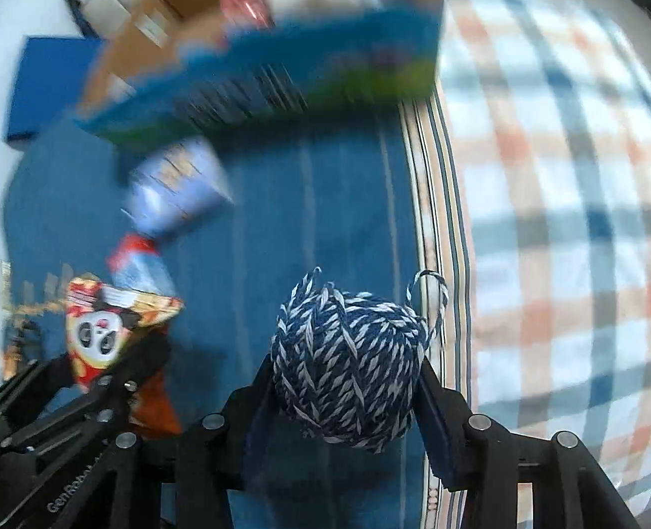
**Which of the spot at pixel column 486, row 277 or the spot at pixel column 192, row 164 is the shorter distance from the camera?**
spot at pixel column 486, row 277

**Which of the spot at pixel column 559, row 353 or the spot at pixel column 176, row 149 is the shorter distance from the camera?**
spot at pixel column 559, row 353

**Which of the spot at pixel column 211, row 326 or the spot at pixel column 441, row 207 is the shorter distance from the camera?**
spot at pixel column 441, row 207

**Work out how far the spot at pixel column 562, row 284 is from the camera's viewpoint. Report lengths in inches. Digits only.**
7.9

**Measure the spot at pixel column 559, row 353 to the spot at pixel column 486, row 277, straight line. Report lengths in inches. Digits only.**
3.9

